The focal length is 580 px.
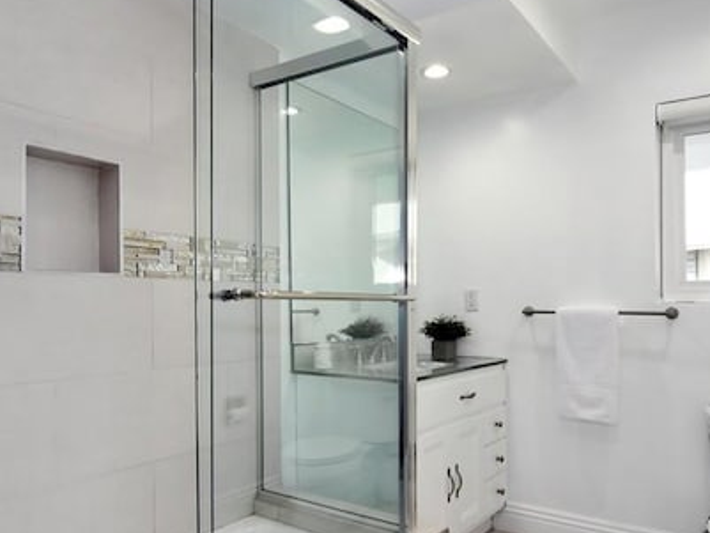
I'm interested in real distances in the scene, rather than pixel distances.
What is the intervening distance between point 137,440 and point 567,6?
8.01 ft

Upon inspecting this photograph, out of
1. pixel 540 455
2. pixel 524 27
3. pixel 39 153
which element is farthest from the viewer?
pixel 540 455

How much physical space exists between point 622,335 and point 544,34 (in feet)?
4.34

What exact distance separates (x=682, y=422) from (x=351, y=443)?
1.54 metres

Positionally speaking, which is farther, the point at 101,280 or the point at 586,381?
the point at 586,381

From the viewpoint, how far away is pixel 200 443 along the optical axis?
1200 millimetres

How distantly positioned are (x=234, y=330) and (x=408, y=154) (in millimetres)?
886

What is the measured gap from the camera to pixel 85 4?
1770 millimetres

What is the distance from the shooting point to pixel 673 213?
2.54 meters

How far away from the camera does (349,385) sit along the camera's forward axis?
1756mm

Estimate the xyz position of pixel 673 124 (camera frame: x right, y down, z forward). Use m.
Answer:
(1.41, -0.62, 2.54)

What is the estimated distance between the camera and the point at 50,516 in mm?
1578

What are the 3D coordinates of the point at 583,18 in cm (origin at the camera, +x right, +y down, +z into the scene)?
(105, -113, 268)

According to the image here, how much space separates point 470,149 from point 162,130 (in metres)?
1.62

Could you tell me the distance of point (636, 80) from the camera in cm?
256

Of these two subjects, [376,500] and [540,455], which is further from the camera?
[540,455]

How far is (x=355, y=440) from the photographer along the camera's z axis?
1758 mm

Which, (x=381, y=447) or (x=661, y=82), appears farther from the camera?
(x=661, y=82)

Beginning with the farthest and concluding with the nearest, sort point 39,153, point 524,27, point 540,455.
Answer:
point 540,455, point 524,27, point 39,153

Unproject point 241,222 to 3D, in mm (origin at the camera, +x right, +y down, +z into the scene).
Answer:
(-259, -100, 1333)

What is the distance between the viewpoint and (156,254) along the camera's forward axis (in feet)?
6.30

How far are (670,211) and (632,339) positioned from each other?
1.94 feet

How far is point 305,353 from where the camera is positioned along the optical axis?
162cm
